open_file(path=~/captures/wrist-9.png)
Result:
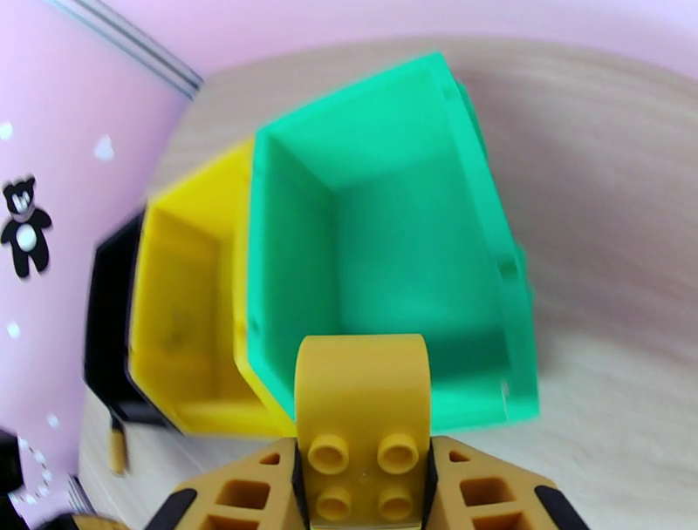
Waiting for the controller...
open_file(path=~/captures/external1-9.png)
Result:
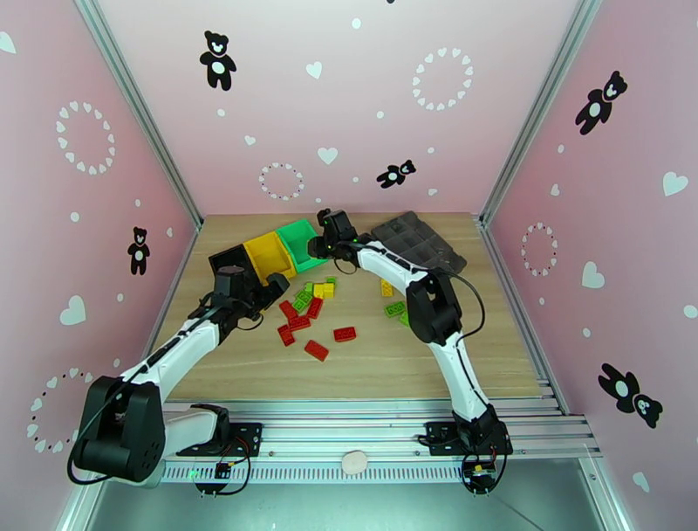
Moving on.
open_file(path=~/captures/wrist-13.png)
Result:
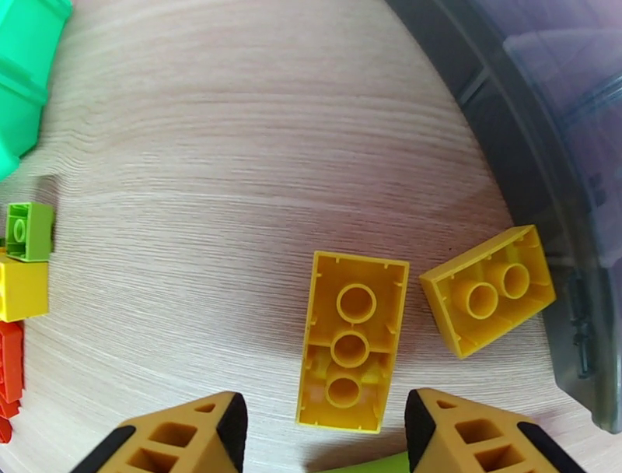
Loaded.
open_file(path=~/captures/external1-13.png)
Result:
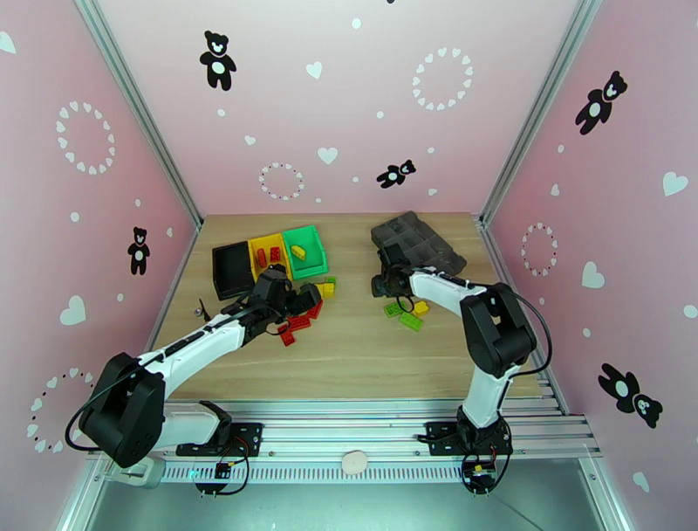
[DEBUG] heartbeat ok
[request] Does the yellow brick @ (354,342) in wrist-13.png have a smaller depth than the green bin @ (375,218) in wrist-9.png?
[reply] Yep
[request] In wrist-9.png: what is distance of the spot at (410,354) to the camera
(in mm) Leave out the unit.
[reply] 82
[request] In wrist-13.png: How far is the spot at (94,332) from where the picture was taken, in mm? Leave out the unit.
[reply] 136
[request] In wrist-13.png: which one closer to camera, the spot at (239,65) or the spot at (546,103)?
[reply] spot at (546,103)
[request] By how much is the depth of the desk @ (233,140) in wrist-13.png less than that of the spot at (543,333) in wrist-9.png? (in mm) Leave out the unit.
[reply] 43
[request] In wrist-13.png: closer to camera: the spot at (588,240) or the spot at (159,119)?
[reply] spot at (588,240)
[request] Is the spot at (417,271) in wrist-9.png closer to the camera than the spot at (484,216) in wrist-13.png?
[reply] Nope
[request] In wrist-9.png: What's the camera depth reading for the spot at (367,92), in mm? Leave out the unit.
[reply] 181
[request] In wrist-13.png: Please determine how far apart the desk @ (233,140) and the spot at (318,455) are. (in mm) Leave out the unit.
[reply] 147
